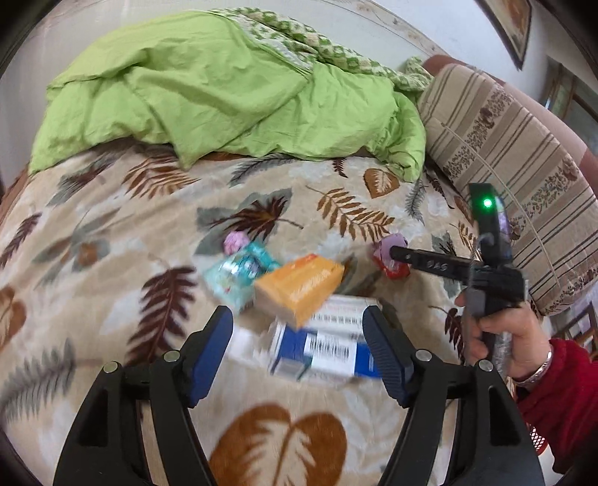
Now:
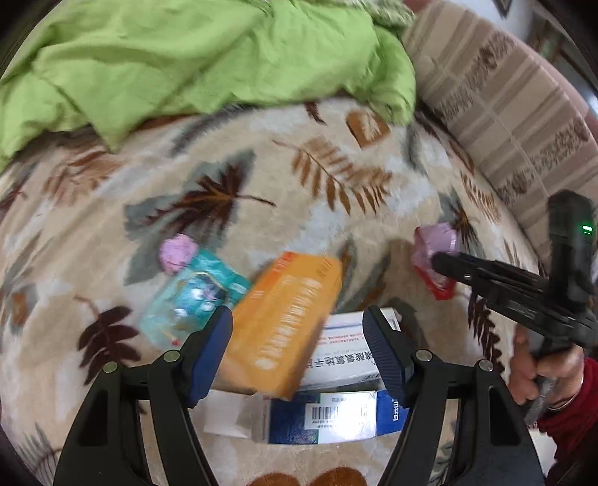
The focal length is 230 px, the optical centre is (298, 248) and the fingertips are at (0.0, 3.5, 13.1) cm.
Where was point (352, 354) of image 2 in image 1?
[343, 318]
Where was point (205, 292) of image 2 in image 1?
[253, 265]
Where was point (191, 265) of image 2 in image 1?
[246, 249]
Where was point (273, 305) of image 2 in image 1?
[300, 275]
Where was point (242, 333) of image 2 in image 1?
[281, 280]
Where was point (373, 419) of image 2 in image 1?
[353, 362]
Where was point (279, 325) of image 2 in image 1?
[302, 285]
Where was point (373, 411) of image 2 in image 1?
[353, 354]
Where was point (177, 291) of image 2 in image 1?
[235, 261]
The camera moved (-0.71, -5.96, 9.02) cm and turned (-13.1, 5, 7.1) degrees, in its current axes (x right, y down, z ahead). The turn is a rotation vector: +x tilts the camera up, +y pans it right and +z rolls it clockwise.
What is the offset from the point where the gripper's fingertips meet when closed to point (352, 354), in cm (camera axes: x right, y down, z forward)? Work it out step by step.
Same point in image 1: (343, 318)
Lens distortion: too large to triangulate
Depth by eye ≈ 14.0 cm
Right of the camera ≈ 3.7 cm
Down from the camera ≈ 7.1 cm
From the fingertips = (right, down, depth) - fingertips = (3.7, 7.1, 14.0) - (0.0, 3.5, 13.1) = (3.7, 3.6, 0.9) cm
Is that point where the fingertips would close? no
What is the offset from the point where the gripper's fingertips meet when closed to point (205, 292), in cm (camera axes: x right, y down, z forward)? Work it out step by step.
Same point in image 1: (253, 265)
Lens distortion: small
Corrected for the turn = (253, 265) rotated by (13.1, -5, -7.1) degrees = (231, 219)
Disparity in y = 219 - 292 = -73 px
Pixels from centre = 219 - 248 = -29 px
Depth = (focal length · move down - pixels from centre · move ahead) / disparity = (230 · (-5.96) - (-29) · 9.02) / (-73) = (-1370.8 - (-261.58)) / (-73) = -1109.22 / (-73) = 15.2 cm
Right of the camera ≈ -6.6 cm
Down from the camera ≈ 3.1 cm
From the fingertips = (right, down, depth) - fingertips = (-6.6, 3.1, 15.2) - (0.0, 3.5, 13.1) = (-6.6, -0.4, 2.1) cm
Is that point where the fingertips would close? no
